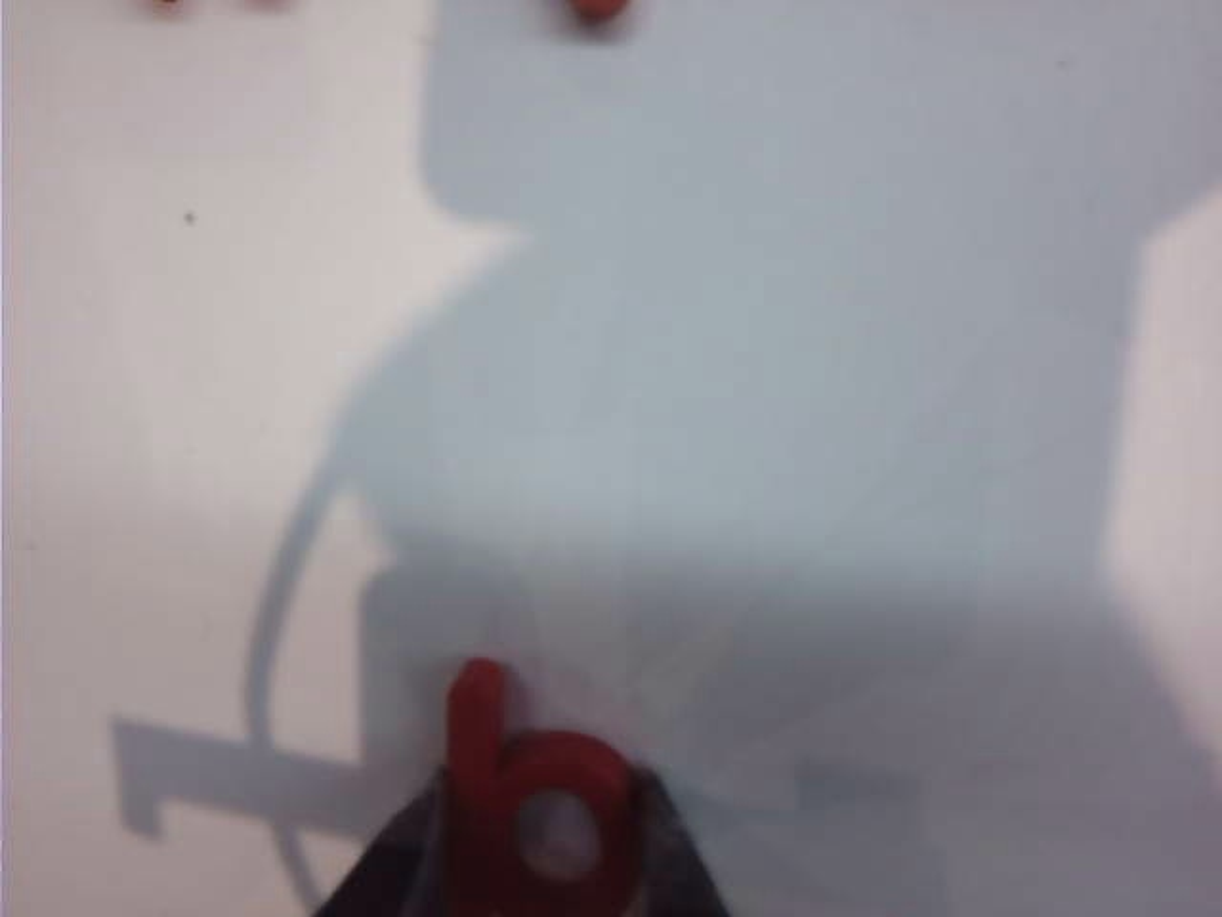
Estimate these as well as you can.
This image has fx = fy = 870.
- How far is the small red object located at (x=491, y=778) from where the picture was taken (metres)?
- About 0.09 meters
